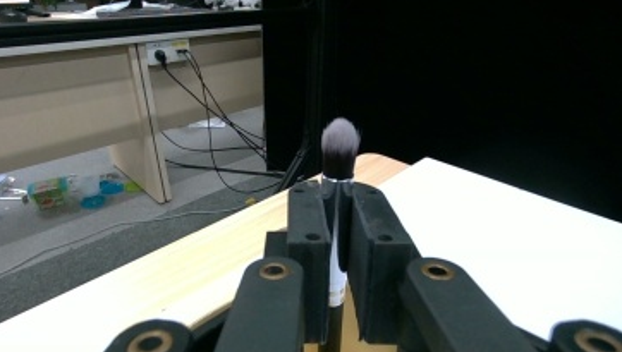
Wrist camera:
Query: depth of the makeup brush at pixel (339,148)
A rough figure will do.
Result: 0.1 meters
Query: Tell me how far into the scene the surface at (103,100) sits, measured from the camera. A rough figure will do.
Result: 1.3 meters
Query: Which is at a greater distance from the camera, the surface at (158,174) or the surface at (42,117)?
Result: the surface at (158,174)
